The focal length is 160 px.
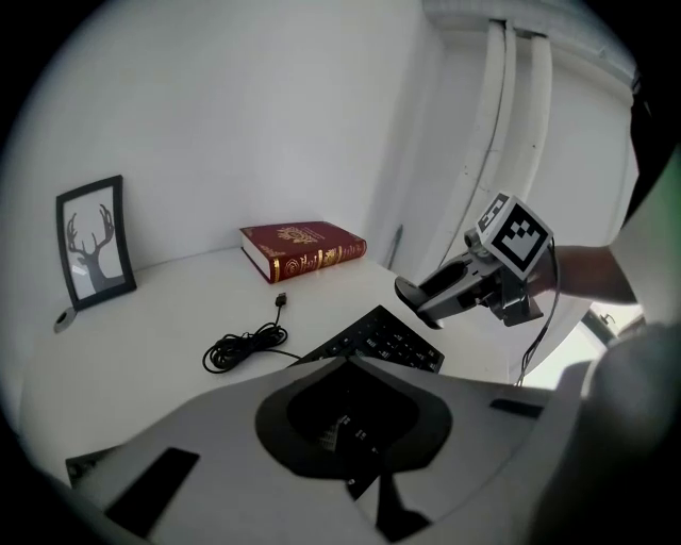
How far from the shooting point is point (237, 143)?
0.766ft

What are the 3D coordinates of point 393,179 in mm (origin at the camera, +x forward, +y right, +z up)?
(642, 225, 426)

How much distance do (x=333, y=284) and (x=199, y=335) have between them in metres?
0.231

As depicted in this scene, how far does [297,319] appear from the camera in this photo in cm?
21.9

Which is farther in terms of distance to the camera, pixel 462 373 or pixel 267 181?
pixel 267 181

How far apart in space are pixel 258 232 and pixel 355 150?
39.6cm

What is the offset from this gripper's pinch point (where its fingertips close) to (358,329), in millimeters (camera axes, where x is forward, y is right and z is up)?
(93, 12, -19)

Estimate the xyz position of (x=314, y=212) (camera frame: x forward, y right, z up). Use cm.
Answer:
(46.4, -8.6, 18.8)

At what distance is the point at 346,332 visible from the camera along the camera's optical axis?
19.5cm

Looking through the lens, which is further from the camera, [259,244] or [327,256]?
[327,256]

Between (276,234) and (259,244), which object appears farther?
(276,234)

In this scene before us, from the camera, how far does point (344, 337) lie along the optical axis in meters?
0.186

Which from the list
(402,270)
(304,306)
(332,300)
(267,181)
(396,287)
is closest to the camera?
(396,287)

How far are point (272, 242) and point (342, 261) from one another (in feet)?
0.538

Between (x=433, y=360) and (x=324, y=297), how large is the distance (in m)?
0.193

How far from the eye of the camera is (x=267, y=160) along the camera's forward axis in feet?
0.969

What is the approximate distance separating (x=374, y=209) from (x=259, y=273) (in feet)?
1.827

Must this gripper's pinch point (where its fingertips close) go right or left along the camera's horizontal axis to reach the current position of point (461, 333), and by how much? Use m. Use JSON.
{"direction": "right", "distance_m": 0.222}

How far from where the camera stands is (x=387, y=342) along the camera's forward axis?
0.635 feet

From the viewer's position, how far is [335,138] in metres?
0.371

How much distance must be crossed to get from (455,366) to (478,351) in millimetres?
82

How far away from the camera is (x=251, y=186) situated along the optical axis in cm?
30.5

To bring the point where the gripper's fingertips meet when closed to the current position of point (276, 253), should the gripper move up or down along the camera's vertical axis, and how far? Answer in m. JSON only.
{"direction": "up", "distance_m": 0.089}

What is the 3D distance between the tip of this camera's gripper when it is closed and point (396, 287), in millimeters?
135

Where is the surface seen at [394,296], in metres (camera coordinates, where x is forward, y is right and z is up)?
(0.321, 0.106, -0.046)

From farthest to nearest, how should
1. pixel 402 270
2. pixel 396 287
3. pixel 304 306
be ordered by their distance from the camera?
pixel 402 270 > pixel 304 306 > pixel 396 287

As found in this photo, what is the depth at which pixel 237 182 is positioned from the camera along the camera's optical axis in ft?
0.916
